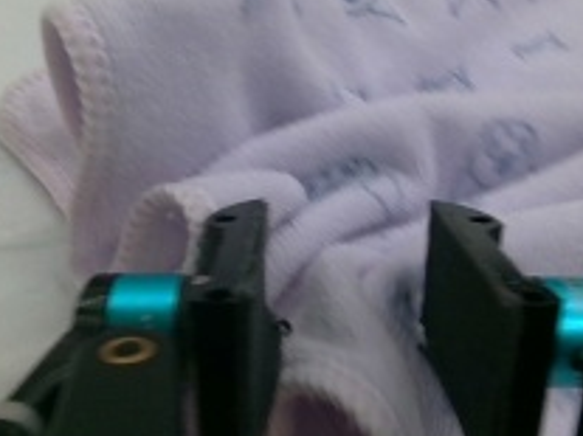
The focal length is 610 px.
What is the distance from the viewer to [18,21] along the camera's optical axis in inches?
6.90

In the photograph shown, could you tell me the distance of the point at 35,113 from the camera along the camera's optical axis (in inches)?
6.00

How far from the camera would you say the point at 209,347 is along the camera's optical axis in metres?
0.076

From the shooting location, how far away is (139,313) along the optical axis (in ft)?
0.255

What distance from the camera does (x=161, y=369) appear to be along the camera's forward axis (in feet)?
0.218

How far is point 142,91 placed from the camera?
0.379 feet

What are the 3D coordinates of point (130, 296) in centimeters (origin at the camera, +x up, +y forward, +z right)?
(-1.0, 7.8, -2.1)

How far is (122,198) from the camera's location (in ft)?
0.380

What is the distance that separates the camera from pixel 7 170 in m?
0.145

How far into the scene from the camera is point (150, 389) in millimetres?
64

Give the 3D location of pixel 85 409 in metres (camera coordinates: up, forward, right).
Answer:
(-0.019, 0.060, -0.020)

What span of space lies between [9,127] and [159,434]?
0.119 m

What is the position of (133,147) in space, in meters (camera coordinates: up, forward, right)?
(0.013, 0.115, -0.030)
